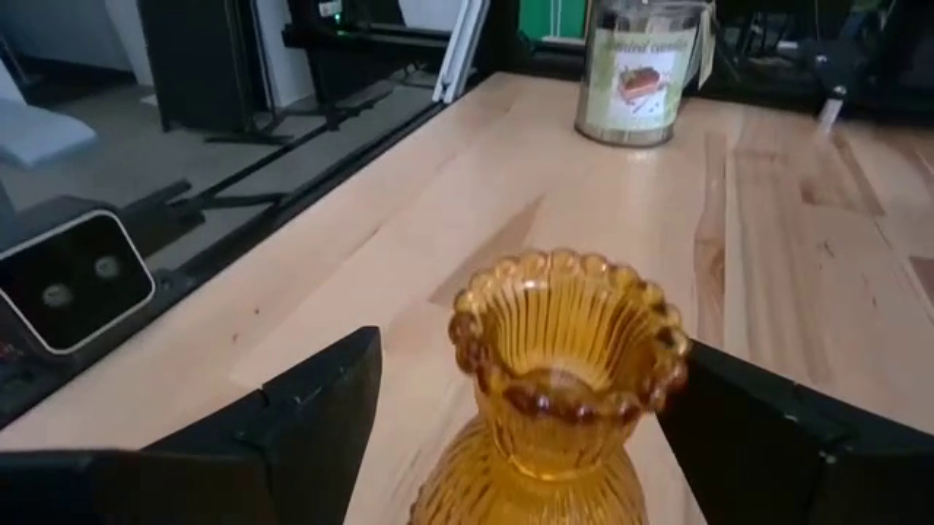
Q: The silvery holder @ (641, 73) — how far ahead of the fingertips along the approach axis? Reply in plain English.
A: Looks like 25.2 cm.
Q: In order to align with the silvery holder @ (641, 73), should the arm translate left or right? Reply in plain English.
A: The silvery holder @ (641, 73)? right.
Q: by how far is the silvery holder @ (641, 73) above or below the gripper axis in the wrist cam image
Reply in plain English.
A: Offset is 6.4 cm up.
